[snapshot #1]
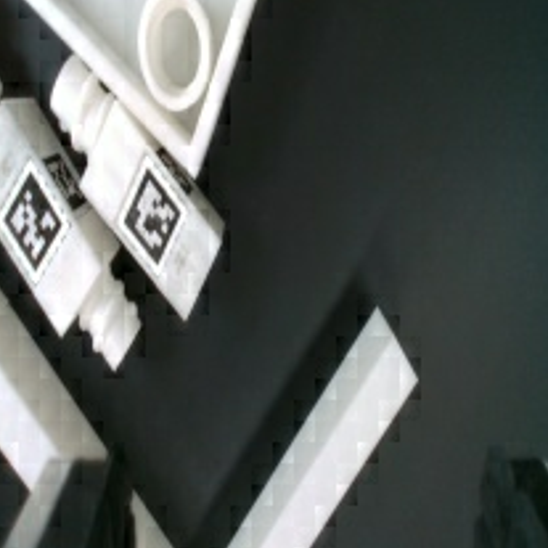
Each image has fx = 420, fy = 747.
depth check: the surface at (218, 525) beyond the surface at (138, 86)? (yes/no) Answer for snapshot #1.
Yes.

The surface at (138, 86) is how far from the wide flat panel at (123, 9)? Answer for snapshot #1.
Approximately 0.029 m.

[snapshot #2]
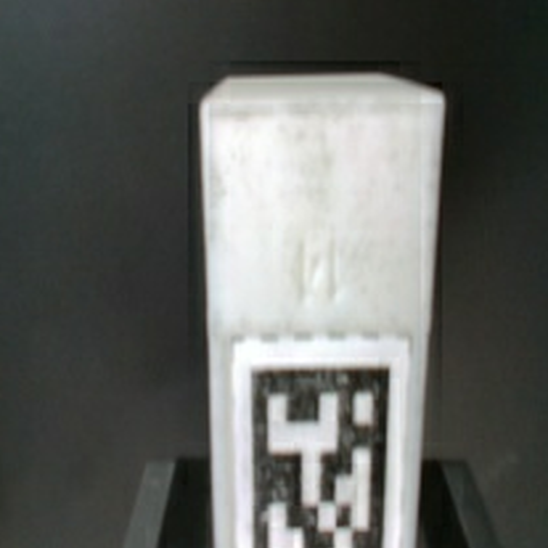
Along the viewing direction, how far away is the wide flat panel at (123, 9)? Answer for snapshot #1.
0.218 m or so.

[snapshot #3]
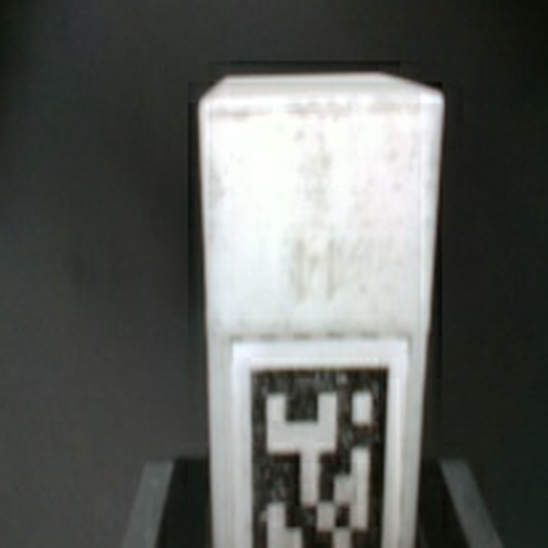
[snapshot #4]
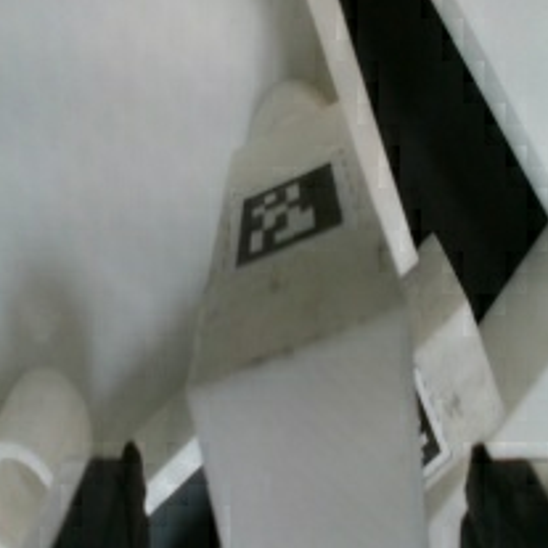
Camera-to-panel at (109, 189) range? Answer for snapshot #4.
The panel at (109, 189) sits about 0.147 m away.

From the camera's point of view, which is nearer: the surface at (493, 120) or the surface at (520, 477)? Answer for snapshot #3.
The surface at (493, 120) sits closer.

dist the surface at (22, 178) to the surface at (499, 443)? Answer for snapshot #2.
My estimate is 0.119 m.

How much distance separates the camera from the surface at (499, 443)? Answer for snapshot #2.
Roughly 0.109 m from the viewpoint.

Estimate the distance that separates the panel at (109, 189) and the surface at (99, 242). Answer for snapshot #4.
The distance is about 0.013 m.

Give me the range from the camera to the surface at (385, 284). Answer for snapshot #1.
Depth: 0.251 m.

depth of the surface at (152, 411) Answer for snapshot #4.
Close to 0.170 m.

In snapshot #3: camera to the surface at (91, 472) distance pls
Approximately 0.110 m.

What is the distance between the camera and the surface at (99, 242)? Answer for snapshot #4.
Estimated at 0.152 m.

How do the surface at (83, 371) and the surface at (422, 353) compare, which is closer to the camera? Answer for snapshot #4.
The surface at (422, 353).

